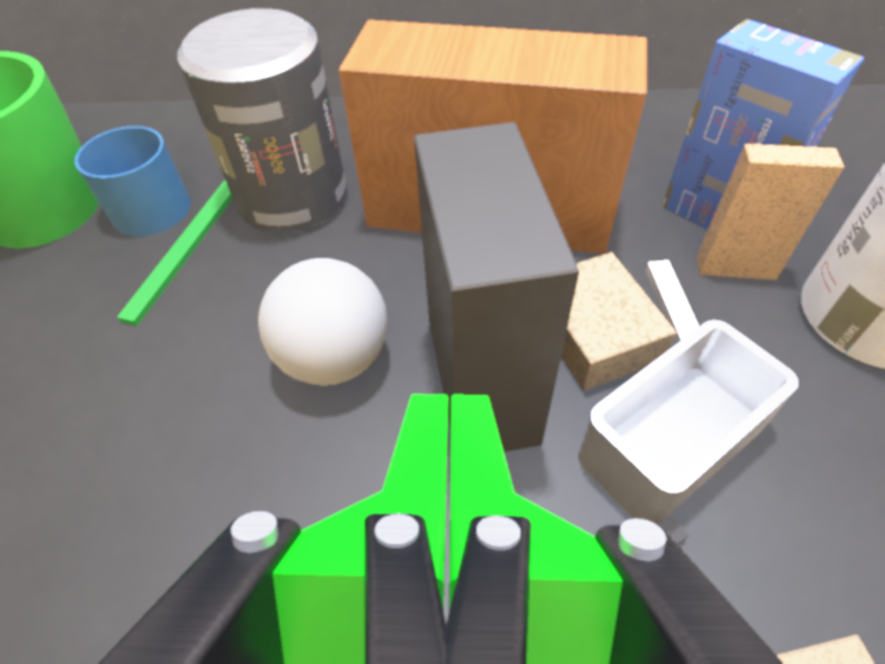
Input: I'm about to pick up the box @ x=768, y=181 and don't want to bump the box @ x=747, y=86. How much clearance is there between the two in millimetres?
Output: 8
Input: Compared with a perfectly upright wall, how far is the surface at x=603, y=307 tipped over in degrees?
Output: 90
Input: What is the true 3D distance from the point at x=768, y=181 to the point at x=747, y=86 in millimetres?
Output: 52
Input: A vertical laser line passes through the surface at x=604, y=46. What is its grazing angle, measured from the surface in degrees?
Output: 90
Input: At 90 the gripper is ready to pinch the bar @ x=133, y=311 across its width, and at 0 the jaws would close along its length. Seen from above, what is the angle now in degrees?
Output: 75
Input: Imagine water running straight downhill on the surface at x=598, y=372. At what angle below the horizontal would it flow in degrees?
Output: 90
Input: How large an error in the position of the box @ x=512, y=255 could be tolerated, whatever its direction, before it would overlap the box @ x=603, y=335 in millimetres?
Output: 16
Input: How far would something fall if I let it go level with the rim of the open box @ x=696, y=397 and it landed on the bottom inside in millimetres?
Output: 34
